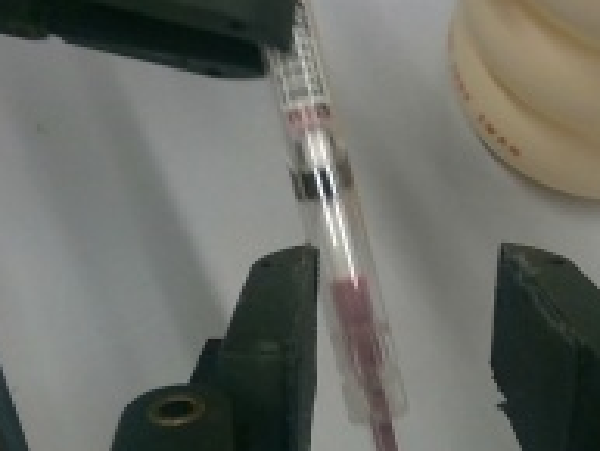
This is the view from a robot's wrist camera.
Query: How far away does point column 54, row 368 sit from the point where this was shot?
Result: Point column 54, row 368 sits 21.1cm from the camera.
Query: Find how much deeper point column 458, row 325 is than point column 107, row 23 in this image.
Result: From the viewpoint, point column 458, row 325 is farther than point column 107, row 23 by approximately 6.5cm.
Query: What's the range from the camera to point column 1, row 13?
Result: From the viewpoint of this photo, point column 1, row 13 is 13.4cm away.
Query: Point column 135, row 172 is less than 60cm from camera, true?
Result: Yes
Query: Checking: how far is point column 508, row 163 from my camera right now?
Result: The range from the camera to point column 508, row 163 is 22.1cm.
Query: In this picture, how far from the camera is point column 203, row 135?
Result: In camera coordinates, point column 203, row 135 has a depth of 23.9cm.
